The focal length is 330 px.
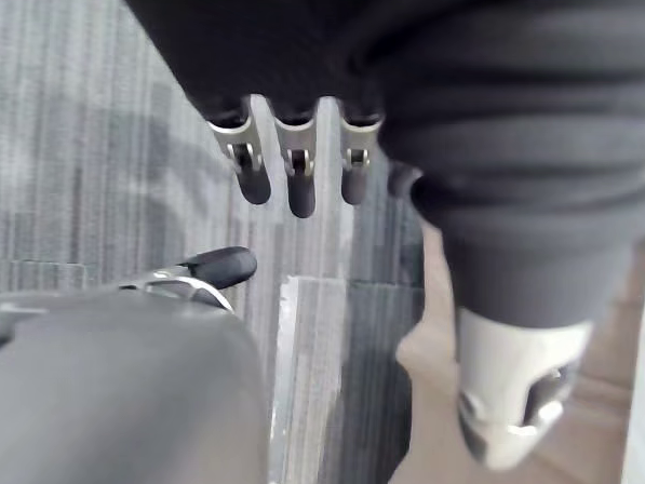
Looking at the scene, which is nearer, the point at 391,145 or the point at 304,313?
the point at 391,145

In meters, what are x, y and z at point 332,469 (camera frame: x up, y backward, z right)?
(-0.469, -0.652, 0.020)

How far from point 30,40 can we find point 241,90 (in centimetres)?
69.0

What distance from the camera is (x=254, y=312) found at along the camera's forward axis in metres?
0.62

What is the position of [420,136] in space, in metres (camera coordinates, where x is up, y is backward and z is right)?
(0.018, -0.056, 0.017)

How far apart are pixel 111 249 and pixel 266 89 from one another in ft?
1.91

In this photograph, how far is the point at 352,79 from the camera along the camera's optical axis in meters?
0.07

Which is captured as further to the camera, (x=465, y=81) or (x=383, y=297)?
(x=383, y=297)

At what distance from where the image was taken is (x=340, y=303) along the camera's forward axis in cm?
67.0

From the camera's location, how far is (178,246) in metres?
0.58

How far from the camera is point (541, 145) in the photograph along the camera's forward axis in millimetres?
47

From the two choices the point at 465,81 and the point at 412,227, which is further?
the point at 412,227

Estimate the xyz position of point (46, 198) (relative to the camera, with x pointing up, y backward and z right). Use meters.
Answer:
(0.068, -0.531, -0.431)

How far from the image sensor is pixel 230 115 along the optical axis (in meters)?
0.11

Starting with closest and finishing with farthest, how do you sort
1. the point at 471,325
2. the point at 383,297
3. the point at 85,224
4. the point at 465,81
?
the point at 465,81 → the point at 471,325 → the point at 85,224 → the point at 383,297

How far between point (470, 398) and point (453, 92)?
68 mm

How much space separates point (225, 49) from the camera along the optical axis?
0.223 feet

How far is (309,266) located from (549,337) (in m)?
0.60

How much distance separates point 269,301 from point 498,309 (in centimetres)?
59.0

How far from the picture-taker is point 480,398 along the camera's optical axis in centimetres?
7.3

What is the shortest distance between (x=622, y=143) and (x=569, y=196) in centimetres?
1.1

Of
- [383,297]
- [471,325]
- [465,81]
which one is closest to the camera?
[465,81]

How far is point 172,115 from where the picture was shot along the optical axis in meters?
0.59
